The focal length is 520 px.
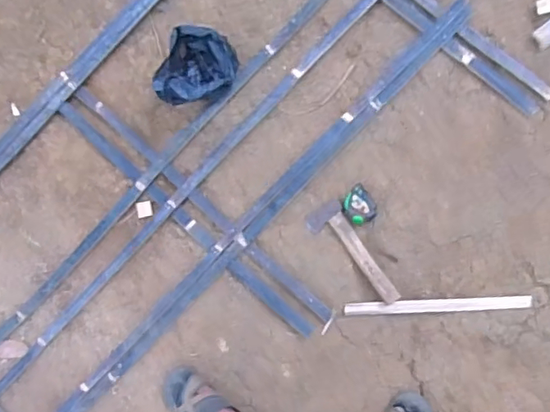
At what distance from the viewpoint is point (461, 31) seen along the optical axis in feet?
4.084

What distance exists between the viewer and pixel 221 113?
1.278 m

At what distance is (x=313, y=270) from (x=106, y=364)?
0.542 meters

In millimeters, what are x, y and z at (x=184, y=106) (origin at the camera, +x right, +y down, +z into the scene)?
(-219, -231, 1290)

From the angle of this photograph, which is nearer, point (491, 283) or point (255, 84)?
point (491, 283)

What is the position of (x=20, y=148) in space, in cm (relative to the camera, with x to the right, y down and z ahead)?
(-65.1, -13.9, 134.0)

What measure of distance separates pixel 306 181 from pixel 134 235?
431 mm

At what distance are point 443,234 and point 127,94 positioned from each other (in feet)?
2.712

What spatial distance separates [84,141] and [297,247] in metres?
0.595

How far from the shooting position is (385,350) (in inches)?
45.00

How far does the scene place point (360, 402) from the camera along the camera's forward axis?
1134 millimetres

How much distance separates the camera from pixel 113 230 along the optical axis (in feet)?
4.131

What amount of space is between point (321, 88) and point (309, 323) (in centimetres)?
55.0

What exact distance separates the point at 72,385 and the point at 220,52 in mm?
863

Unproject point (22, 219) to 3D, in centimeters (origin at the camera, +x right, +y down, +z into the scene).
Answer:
(-64.0, 4.0, 130.6)

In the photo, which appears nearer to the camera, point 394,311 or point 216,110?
point 394,311

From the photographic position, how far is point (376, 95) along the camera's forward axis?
4.045 ft

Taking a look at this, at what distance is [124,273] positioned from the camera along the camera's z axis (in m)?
1.241

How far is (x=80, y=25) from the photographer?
4.469 feet

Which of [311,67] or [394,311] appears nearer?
[394,311]

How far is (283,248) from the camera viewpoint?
3.944 feet
